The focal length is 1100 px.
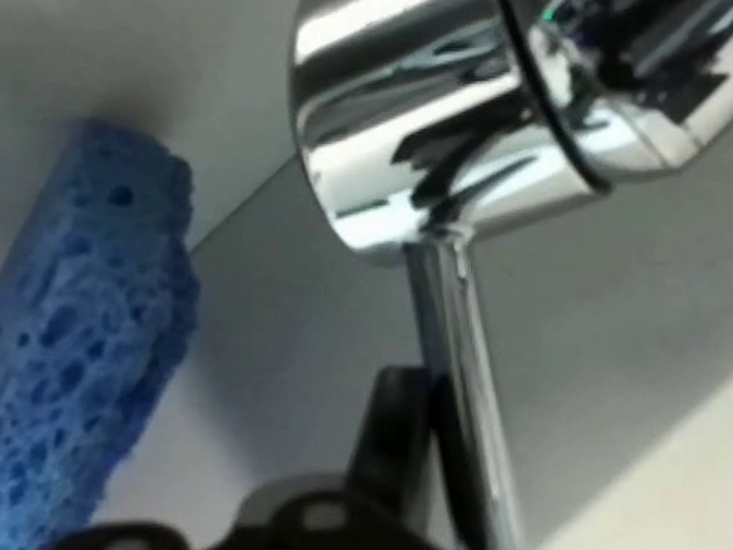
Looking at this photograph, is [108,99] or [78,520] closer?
[78,520]

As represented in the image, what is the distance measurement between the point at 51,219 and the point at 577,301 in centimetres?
9.5

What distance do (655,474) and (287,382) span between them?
3.07 inches

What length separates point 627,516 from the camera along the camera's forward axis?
21.7cm

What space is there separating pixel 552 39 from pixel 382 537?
72 millimetres

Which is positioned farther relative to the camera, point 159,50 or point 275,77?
point 275,77

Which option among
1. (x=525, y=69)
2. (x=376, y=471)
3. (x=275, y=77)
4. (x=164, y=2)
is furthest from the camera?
(x=275, y=77)

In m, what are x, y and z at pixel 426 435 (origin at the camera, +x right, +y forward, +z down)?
(0.008, 0.142, 0.021)

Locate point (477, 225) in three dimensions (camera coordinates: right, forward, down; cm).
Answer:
(1.7, 16.3, -0.7)

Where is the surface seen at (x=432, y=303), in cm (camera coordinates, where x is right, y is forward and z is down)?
(1.0, 16.0, 0.4)

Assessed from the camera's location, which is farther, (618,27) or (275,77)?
(275,77)

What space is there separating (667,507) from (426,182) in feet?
0.33

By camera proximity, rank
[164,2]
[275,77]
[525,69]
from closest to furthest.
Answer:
[525,69], [164,2], [275,77]

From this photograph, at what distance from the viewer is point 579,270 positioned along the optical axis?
0.21 metres

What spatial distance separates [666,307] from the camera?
0.662 ft

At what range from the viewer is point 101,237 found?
0.17 metres

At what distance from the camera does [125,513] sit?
0.24m

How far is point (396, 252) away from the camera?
6.57 inches

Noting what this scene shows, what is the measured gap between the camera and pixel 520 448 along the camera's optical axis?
0.677 feet

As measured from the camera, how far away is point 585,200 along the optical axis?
16.2 cm

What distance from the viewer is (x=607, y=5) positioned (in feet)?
0.47

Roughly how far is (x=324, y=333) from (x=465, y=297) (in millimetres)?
74

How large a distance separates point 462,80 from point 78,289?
59mm
